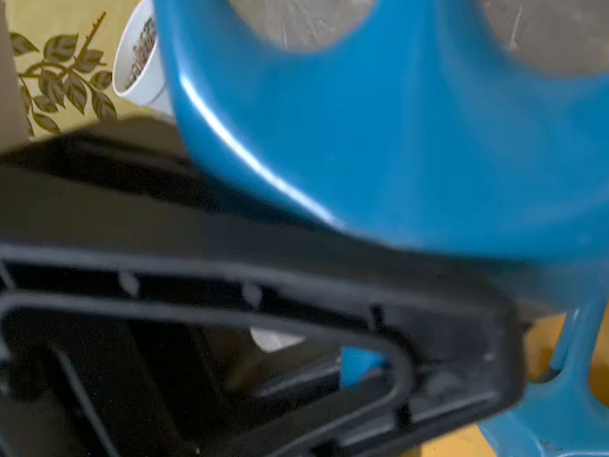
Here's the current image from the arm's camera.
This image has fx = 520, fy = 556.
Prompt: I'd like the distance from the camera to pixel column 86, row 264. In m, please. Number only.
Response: 0.065

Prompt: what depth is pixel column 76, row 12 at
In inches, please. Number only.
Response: 26.0

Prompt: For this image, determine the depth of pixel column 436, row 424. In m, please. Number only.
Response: 0.068

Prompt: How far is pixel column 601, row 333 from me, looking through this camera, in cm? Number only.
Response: 22.7

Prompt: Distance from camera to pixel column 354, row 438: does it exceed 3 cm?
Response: Yes.

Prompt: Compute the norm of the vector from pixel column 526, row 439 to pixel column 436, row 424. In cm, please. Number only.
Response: 16.6

